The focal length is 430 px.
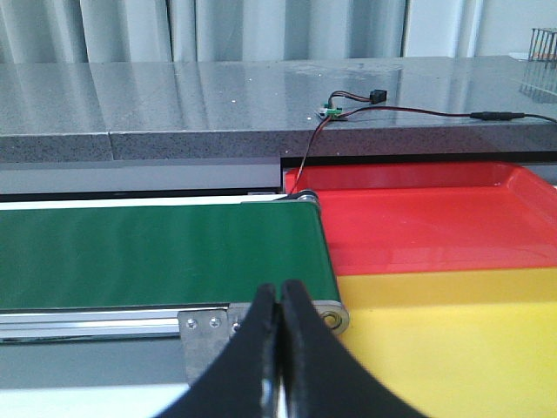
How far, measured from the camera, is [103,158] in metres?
0.567

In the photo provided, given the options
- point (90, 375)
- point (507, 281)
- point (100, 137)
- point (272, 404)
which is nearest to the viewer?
point (272, 404)

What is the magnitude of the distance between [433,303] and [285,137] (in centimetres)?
27.7

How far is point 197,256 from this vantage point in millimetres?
343

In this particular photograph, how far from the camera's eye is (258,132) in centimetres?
55.5

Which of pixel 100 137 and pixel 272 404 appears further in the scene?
pixel 100 137

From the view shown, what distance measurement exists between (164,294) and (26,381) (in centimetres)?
12.4

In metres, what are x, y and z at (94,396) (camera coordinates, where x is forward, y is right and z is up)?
(0.309, -0.130, -0.141)

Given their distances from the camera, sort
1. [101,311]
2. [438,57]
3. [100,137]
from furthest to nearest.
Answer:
[438,57], [100,137], [101,311]

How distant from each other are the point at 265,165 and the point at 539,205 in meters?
0.345

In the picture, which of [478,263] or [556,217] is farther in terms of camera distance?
[556,217]

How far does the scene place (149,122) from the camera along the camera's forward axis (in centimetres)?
59.3

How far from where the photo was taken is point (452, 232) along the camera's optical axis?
0.495 metres

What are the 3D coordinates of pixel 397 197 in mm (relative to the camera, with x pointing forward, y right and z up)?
(577, 163, 2)

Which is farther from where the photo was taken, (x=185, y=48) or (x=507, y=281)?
(x=185, y=48)

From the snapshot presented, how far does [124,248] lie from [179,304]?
9.2cm

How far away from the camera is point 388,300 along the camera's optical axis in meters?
0.380

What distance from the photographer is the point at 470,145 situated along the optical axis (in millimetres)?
565

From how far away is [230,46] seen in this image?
1.069m

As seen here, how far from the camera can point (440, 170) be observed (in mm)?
587

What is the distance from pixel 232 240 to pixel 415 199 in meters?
0.307

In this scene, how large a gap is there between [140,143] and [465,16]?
34.28 inches

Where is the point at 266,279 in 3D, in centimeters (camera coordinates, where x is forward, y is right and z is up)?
(31.5, -0.7, -5.9)
